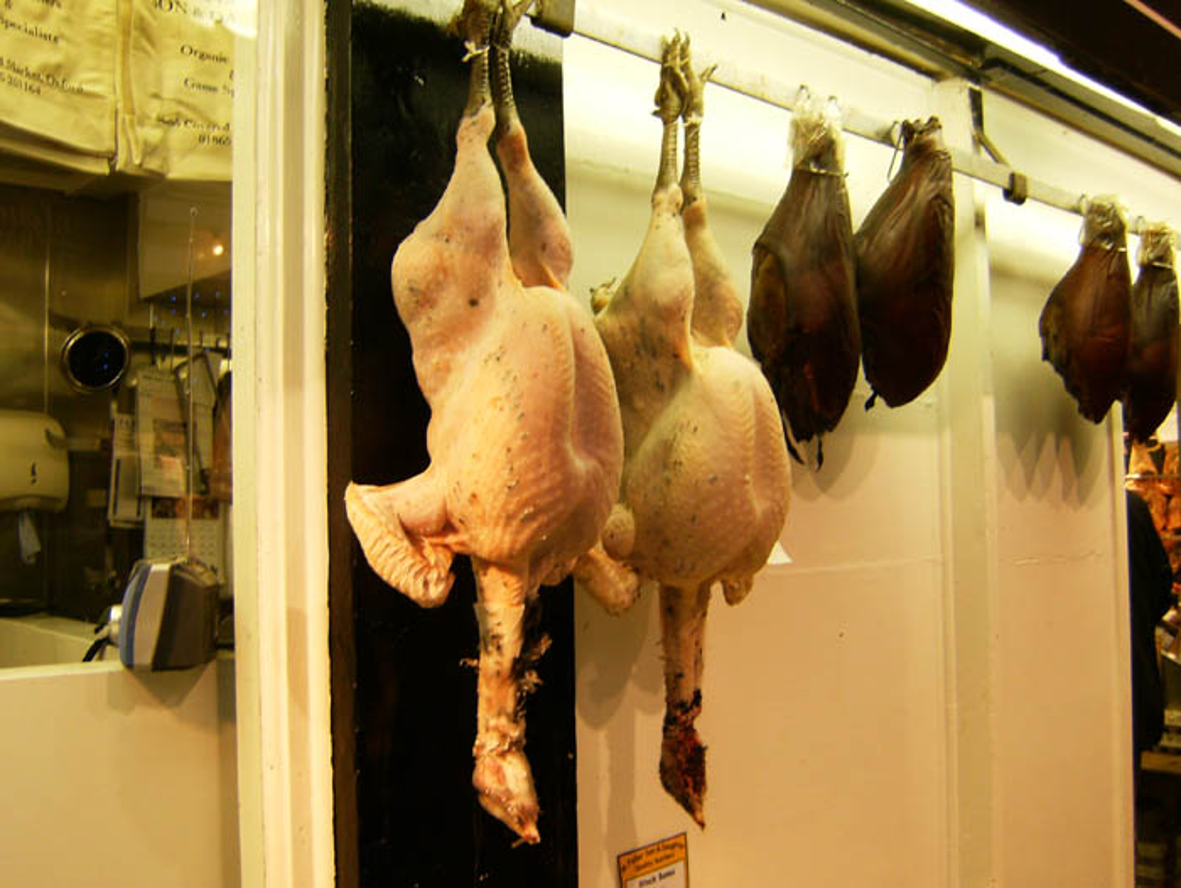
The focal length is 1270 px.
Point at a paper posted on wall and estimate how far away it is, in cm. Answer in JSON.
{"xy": [172, 431], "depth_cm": 268.2}
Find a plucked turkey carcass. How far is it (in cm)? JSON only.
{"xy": [690, 427], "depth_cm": 166.2}
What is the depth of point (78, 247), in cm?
308.2
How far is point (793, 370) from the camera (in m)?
1.997
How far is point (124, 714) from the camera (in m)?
1.976
